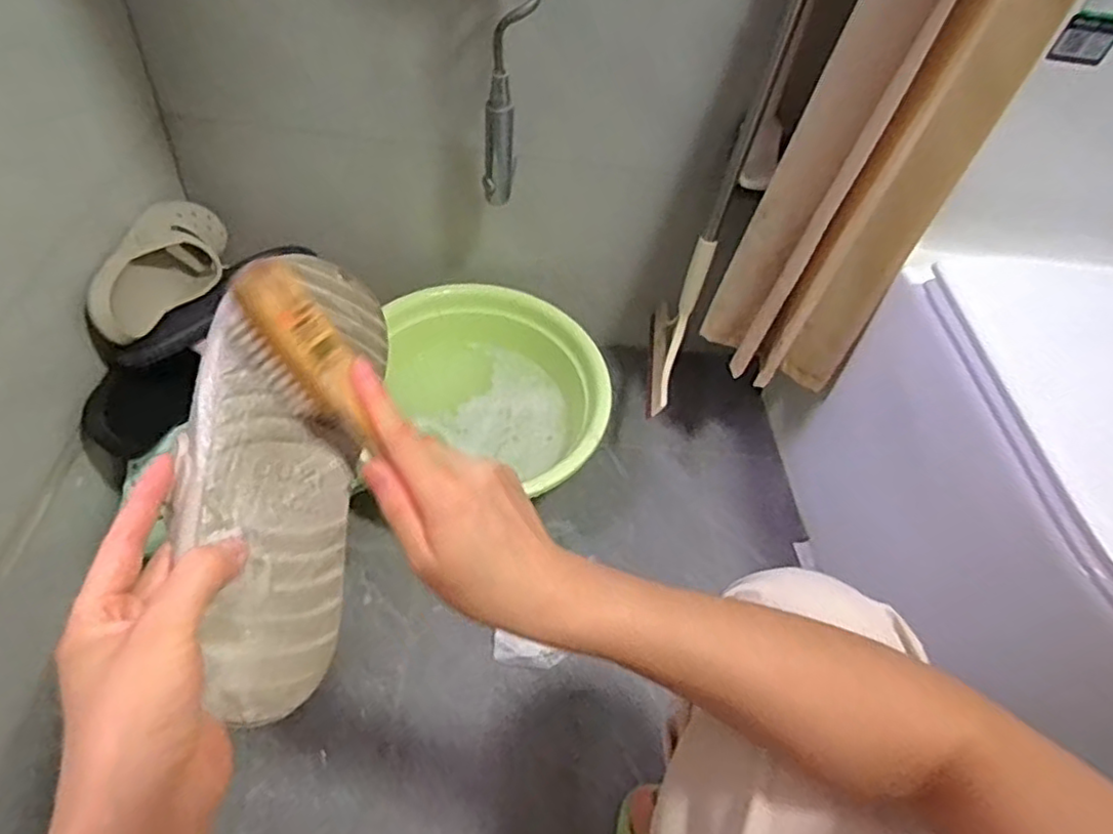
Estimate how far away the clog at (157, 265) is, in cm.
80.7
